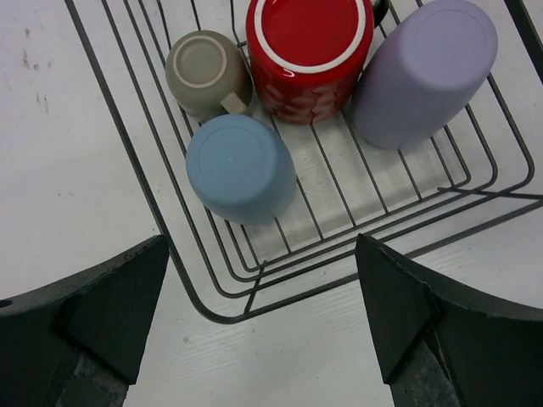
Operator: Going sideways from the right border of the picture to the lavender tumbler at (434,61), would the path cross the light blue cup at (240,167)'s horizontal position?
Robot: no
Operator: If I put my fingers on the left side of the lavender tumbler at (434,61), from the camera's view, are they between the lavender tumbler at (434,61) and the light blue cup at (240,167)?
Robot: yes
